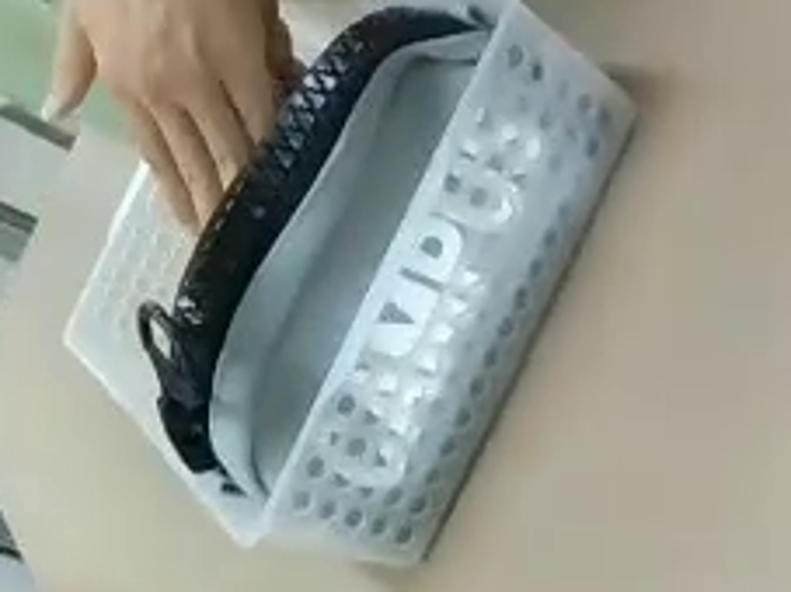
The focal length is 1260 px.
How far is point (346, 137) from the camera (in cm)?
44.0
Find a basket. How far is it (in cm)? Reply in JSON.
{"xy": [534, 137], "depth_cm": 42.9}
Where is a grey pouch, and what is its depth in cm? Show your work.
Pixel: (280, 276)
Edge pixels: (180, 454), (396, 9)
Size in pixels = sqrt((396 - 180)**2 + (454 - 9)**2) = 495 px
Actual size ~ 17.7 cm
Distance from the camera = focal length * actual size / size in pixels = 1260 * 17.7 / 495 = 45.1 cm
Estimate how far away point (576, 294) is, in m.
0.440
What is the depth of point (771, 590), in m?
0.320
